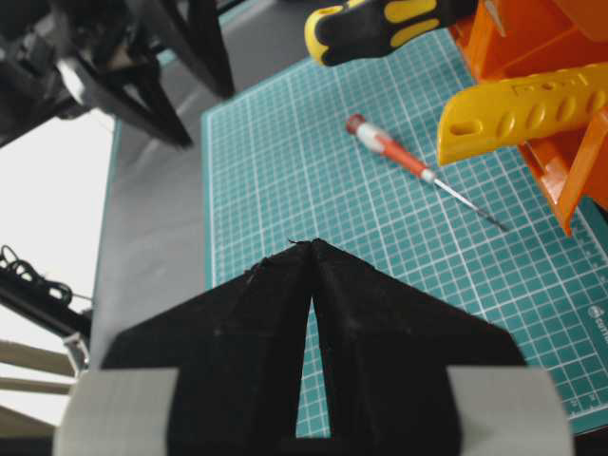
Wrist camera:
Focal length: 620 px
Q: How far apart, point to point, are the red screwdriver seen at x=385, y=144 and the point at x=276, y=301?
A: The estimated distance from the point at x=276, y=301 to the red screwdriver seen at x=385, y=144 is 0.414 m.
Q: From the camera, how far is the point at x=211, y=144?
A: Along the camera's viewing axis, the point at x=211, y=144 is 0.601 m out.
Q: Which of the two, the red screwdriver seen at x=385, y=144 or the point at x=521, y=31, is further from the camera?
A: Measured from the camera, the farther of the red screwdriver seen at x=385, y=144 and the point at x=521, y=31 is the red screwdriver seen at x=385, y=144.
